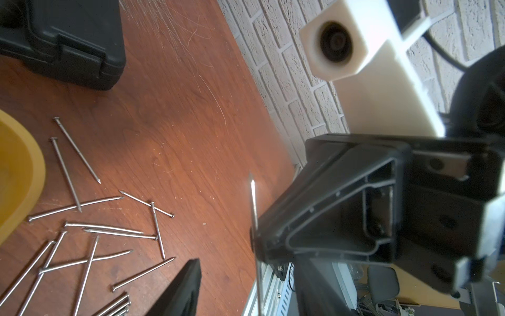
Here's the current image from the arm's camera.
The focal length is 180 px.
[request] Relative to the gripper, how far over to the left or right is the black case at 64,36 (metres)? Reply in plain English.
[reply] 0.160m to the left to line up with the black case at 64,36.
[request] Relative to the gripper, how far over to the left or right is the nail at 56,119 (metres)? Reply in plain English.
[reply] 0.196m to the left to line up with the nail at 56,119.
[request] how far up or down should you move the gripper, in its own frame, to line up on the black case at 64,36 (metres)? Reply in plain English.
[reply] 0.111m up in the wrist view.
